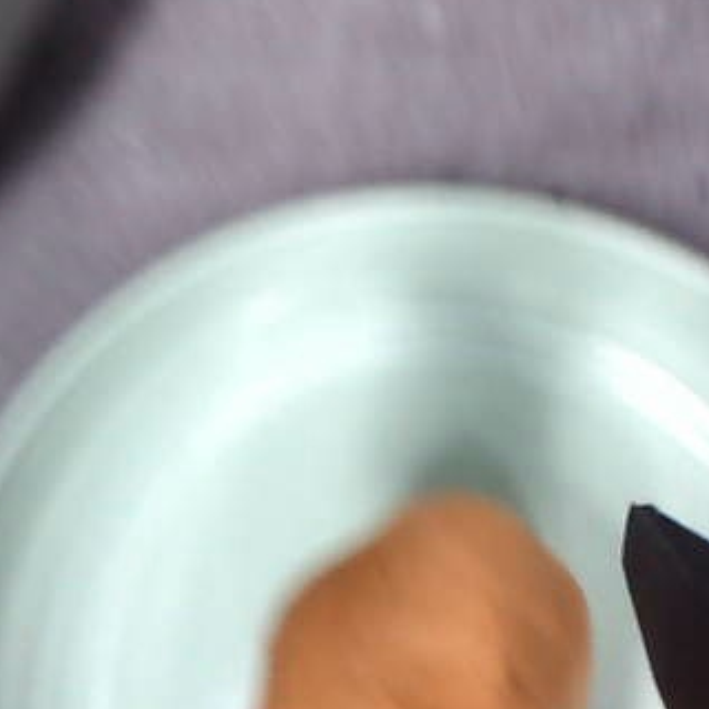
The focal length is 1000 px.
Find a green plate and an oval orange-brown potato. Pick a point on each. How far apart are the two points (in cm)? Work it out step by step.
Green plate: pixel (340, 355), depth ≈ 21.5 cm
Oval orange-brown potato: pixel (428, 676), depth ≈ 14.5 cm
Gap in the image plane ≈ 4.4 cm
Depth gap = 21.5 − 14.5 = 7.0 cm
Distance = √(gap in the image plane² + depth gap²) = √(4.4² + 7.0²) = 8.3 cm
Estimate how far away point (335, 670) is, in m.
0.15
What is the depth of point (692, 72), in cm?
21.9
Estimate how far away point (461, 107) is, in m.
0.23
